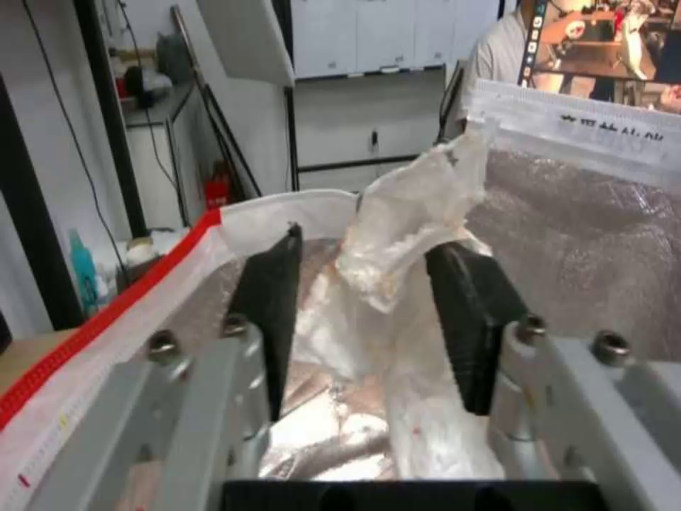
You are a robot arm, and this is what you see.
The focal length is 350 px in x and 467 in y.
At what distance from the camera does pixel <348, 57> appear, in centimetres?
About 248.6cm

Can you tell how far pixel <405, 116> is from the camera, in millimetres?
About 2905mm

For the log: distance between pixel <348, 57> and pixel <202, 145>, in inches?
About 45.3in

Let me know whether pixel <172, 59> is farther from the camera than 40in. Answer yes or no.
Yes

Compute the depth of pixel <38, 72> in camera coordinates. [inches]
About 33.4in

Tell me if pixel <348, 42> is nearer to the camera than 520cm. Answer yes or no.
Yes

